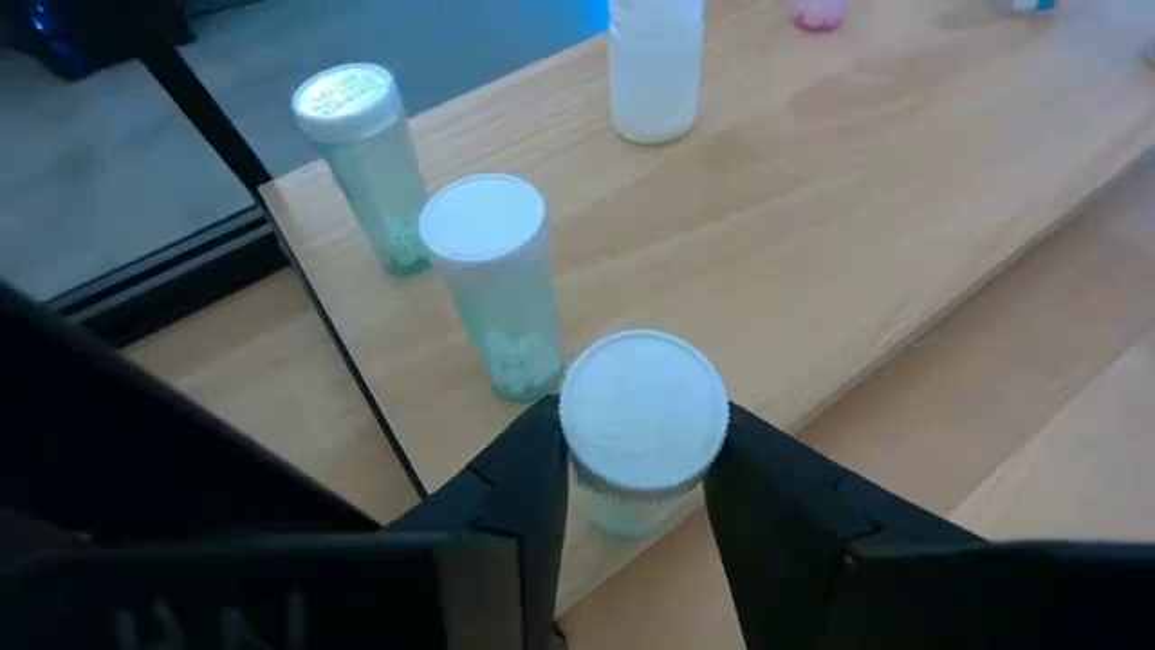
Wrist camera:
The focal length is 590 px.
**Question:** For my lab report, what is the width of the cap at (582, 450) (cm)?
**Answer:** For the cap at (582, 450), the width is 2.6 centimeters.

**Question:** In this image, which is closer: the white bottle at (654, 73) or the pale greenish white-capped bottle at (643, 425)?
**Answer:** Depth-wise, of the white bottle at (654, 73) and the pale greenish white-capped bottle at (643, 425), the nearer is the pale greenish white-capped bottle.

